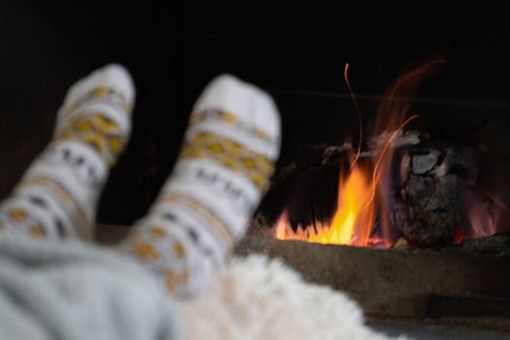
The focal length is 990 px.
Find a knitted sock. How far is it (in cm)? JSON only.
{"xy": [210, 187], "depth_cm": 104.9}
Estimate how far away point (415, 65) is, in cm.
154.2
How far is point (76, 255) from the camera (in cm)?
83.0
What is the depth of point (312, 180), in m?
1.565
